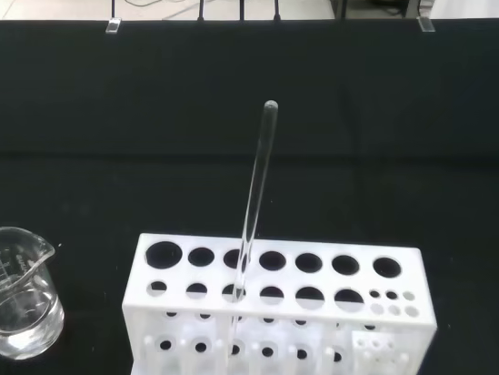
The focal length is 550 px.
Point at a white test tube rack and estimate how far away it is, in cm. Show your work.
Location: (279, 313)
Opposite edges: (124, 314), (434, 314)
Size in the image = 434 - 124 = 310 px
Real size ~ 22.7 cm
Depth = focal length * real size / size in the image = 550 * 22.7 / 310 = 40.3 cm
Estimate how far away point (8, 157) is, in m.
0.672
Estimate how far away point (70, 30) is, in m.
0.891
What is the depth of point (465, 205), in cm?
60.0
